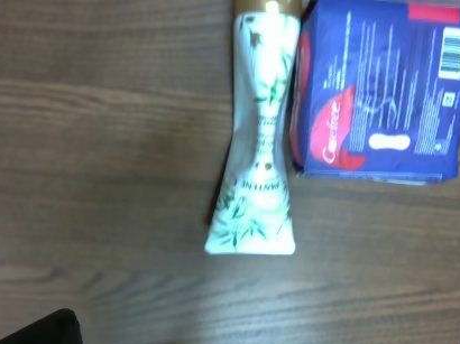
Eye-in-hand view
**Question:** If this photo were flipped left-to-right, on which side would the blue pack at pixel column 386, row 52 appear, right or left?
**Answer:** left

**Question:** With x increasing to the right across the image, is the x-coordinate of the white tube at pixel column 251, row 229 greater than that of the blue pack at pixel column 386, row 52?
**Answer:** no

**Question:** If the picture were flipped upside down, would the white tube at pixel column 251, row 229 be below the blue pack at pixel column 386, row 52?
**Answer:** no

